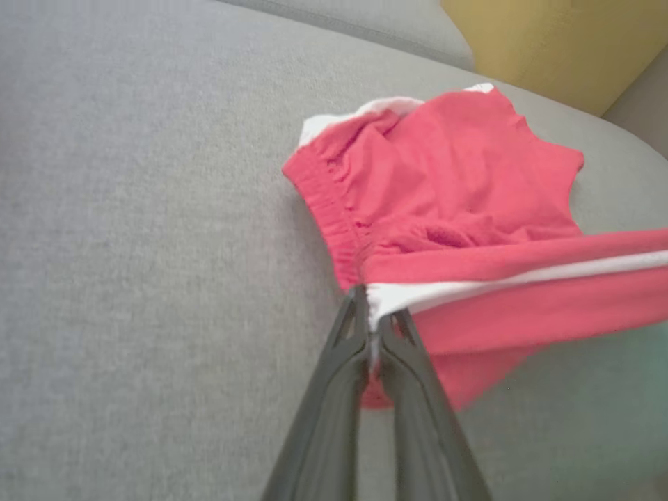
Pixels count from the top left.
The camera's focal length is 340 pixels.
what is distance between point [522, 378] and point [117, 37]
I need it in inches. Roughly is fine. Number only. 14
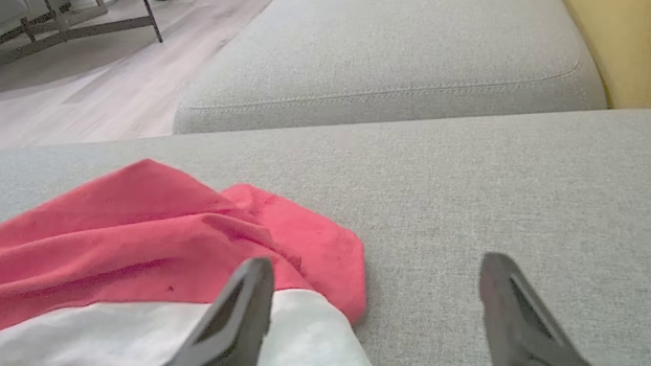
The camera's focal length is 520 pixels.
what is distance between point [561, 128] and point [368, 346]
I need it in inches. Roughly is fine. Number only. 10
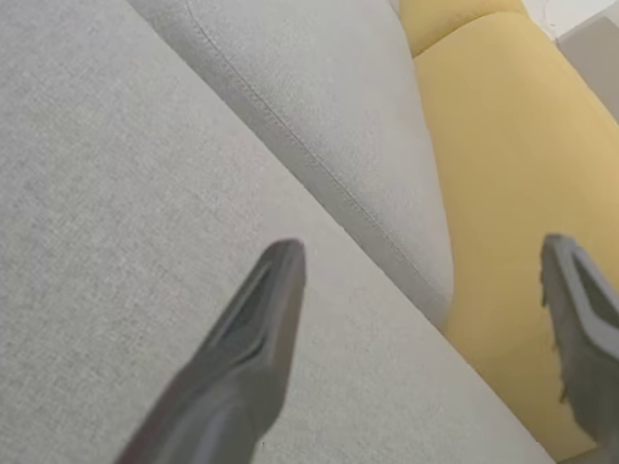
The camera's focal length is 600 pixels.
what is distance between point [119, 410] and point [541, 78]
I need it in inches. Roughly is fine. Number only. 46
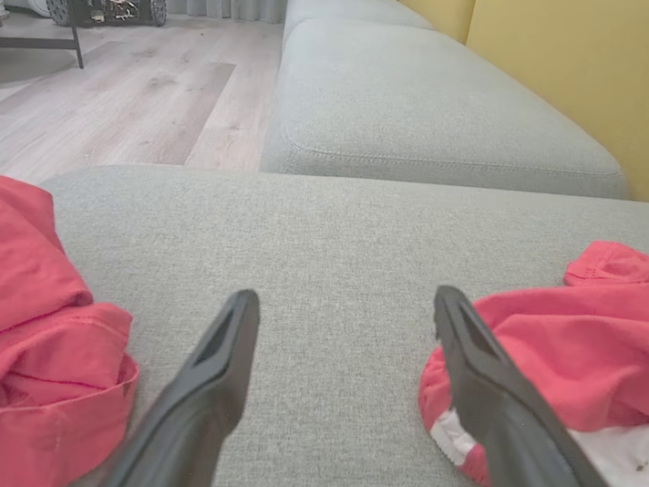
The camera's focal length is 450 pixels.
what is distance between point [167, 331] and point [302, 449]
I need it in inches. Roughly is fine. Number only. 4
